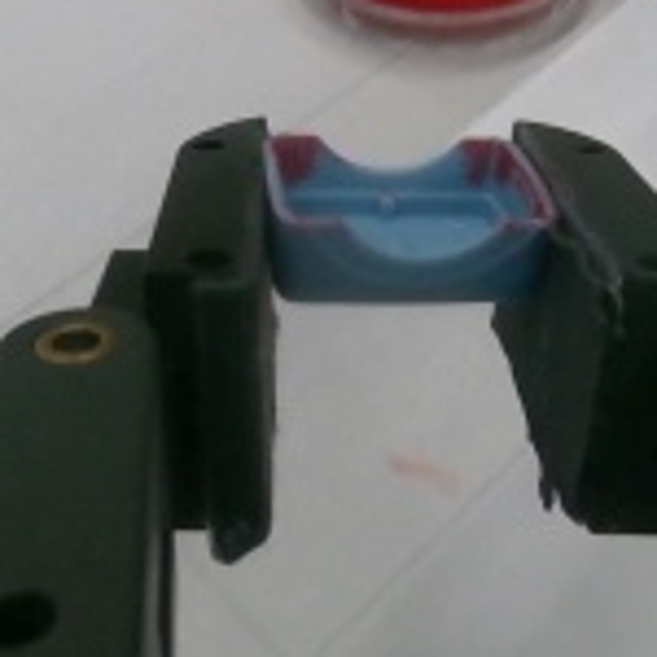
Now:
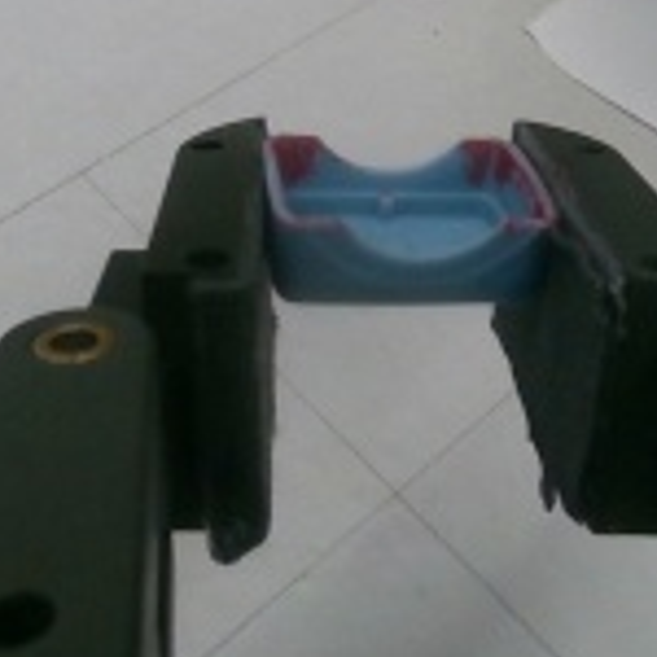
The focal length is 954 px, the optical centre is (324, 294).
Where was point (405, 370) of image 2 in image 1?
[310, 538]
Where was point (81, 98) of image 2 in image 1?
out of view
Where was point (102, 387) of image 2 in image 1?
on the gripper
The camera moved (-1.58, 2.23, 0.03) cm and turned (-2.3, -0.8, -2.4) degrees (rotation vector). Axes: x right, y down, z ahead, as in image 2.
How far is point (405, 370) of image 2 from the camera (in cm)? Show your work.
Same point in image 1: (310, 538)
Lens distortion: small
Corrected for the turn = (310, 538) rotated by (2.3, 0.8, 2.4) degrees = (314, 497)
Disparity in y = 497 - 370 = 127 px
Pixels from centre = 497 - 294 = 203 px
Depth = (focal length · move down - pixels from centre · move ahead) / disparity = (954 · 2.23 - 203 · 0.03) / 127 = (2127.42 - 6.09) / 127 = 2121.33 / 127 = 16.7 cm
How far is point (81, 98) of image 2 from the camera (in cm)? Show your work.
Same point in image 1: out of view, so can't triangulate
Depth by eye ≈ 20.5 cm
